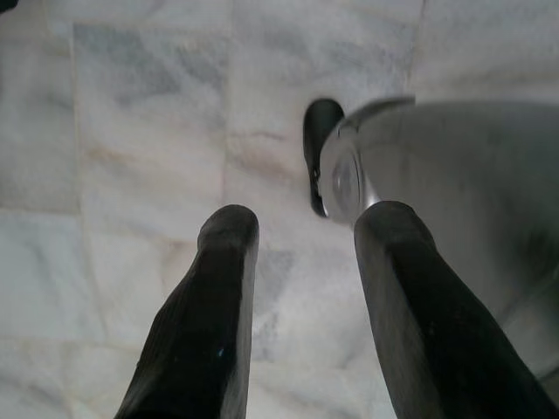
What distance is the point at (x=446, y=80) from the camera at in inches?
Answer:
21 in
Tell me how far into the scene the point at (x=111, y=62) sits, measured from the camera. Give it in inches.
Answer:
22 in
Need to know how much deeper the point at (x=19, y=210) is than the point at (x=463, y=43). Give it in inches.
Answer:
5 in
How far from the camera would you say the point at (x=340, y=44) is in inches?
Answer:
21 in
